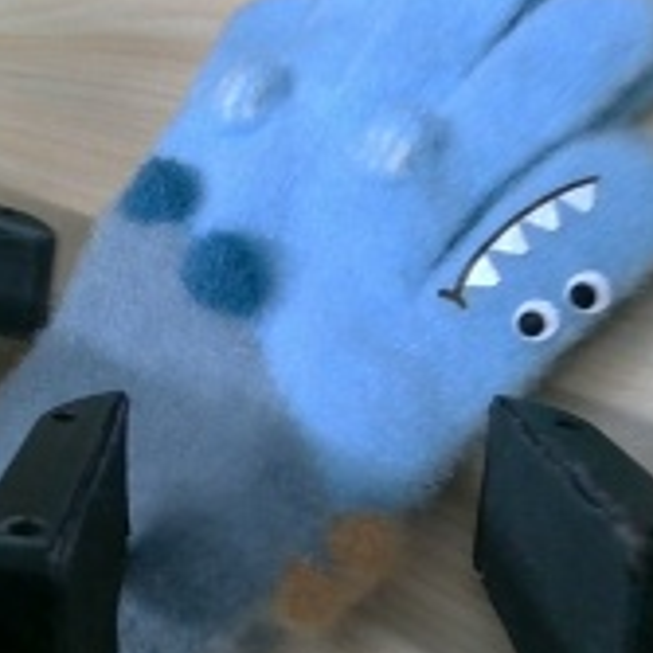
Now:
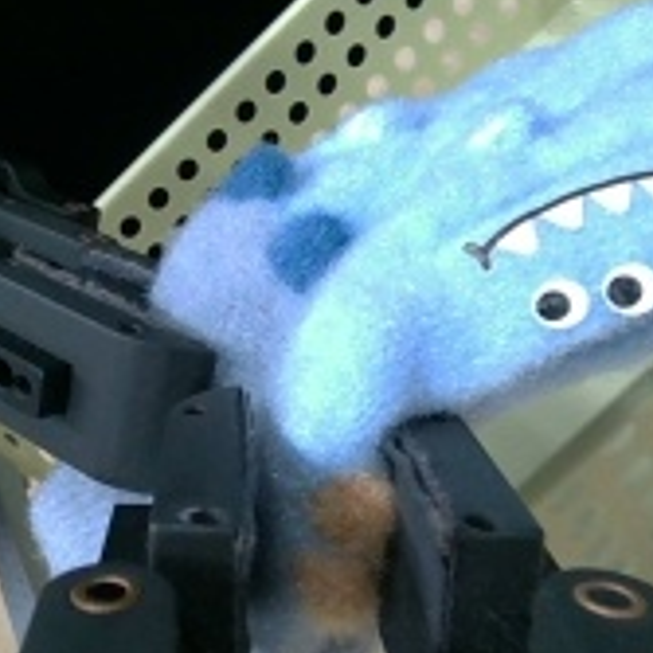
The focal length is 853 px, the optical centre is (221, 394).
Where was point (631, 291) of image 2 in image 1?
moved
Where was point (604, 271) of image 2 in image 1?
moved
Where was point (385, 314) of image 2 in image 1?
moved
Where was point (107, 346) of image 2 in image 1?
moved
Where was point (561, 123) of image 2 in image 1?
moved
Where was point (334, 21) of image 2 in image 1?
out of view
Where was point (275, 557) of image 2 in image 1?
moved
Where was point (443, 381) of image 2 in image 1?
moved
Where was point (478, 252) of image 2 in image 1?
moved
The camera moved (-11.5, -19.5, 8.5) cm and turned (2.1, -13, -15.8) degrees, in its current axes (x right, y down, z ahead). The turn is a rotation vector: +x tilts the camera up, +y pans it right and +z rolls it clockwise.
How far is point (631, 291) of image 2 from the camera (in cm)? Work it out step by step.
In image 1: it moved, so can't triangulate
Depth ≈ 8.5 cm
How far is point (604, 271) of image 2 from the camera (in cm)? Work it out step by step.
In image 1: it moved, so can't triangulate
Depth ≈ 8.5 cm
